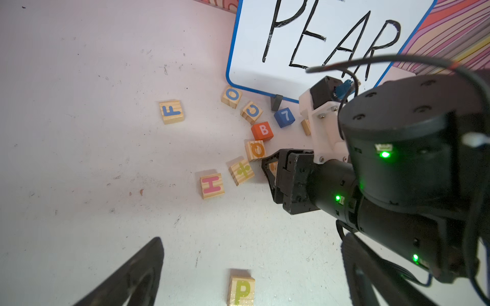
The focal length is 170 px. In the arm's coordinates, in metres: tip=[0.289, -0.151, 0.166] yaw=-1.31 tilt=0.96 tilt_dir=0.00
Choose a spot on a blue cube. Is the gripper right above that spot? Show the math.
Blue cube: at (284, 118)
Spot straight below the gripper: (206, 242)
Offset right in the picture ~ 0.125 m
Offset up in the picture ~ 0.195 m
Picture right, in the arm's axes = (cos(yaw), sin(yaw)) = (cos(-1.31), sin(-1.31)) = (0.258, -0.966)
Picture up, in the arm's axes = (-sin(yaw), cos(yaw)) = (0.966, 0.258)
Move = offset right * picture right + offset up * picture up = 0.125 * (0.258, -0.966) + 0.195 * (0.966, 0.258) = (0.221, -0.070) m
New position = tip + move = (0.289, -0.151) + (0.221, -0.070) = (0.510, -0.221) m
Length of the move = sqrt(0.221**2 + (-0.070)**2) = 0.232 m
Lined up (within 0.02 m)? 0.232 >= 0.02, so no
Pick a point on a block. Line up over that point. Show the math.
Block: at (211, 182)
Spot straight below the gripper: (206, 242)
Offset right in the picture ~ -0.002 m
Offset up in the picture ~ 0.071 m
Picture right, in the arm's axes = (cos(yaw), sin(yaw)) = (cos(-1.31), sin(-1.31)) = (0.258, -0.966)
Picture up, in the arm's axes = (-sin(yaw), cos(yaw)) = (0.966, 0.258)
Move = offset right * picture right + offset up * picture up = -0.002 * (0.258, -0.966) + 0.071 * (0.966, 0.258) = (0.068, 0.020) m
New position = tip + move = (0.289, -0.151) + (0.068, 0.020) = (0.357, -0.131) m
Length of the move = sqrt(0.068**2 + 0.020**2) = 0.071 m
Already lined up (within 0.02 m)? 0.071 >= 0.02, so no
